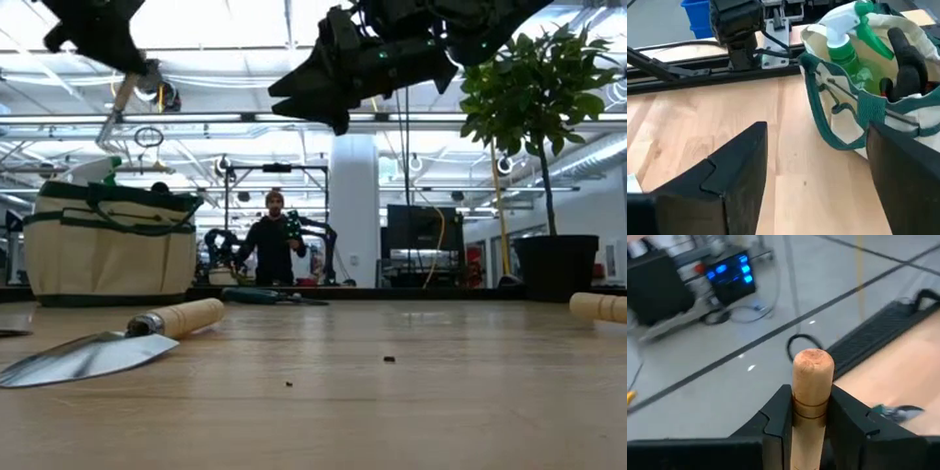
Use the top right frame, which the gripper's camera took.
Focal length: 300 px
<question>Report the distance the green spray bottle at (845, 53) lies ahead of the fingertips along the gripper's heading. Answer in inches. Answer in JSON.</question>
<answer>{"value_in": 9.7}</answer>
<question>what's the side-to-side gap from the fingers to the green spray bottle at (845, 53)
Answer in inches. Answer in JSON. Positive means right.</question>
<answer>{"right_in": 2.3}</answer>
